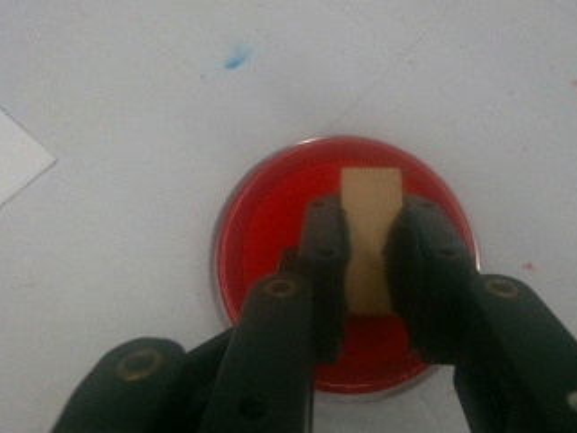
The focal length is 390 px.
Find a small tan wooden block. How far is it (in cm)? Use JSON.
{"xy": [370, 184], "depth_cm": 9.5}
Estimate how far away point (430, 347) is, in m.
0.08
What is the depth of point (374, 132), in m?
0.14
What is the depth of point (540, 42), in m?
0.17
